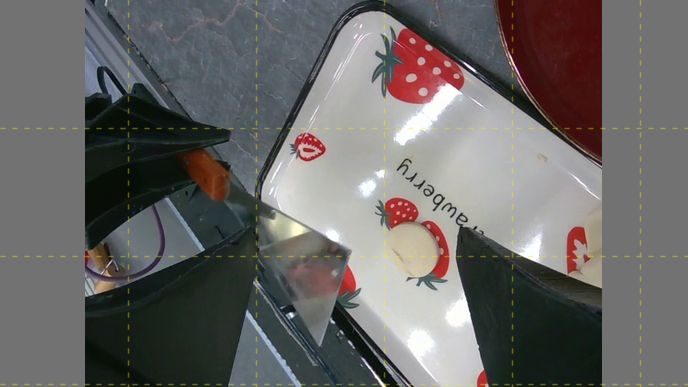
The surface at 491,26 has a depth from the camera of 0.26 meters.
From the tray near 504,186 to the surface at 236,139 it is 0.32 meters.
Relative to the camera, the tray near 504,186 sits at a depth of 0.27 meters.
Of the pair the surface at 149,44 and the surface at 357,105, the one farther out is the surface at 149,44.
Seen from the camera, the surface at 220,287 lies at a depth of 0.11 meters.
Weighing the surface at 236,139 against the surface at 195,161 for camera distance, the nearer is the surface at 195,161.
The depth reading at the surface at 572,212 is 0.24 meters.
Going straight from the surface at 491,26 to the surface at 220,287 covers 0.26 meters.
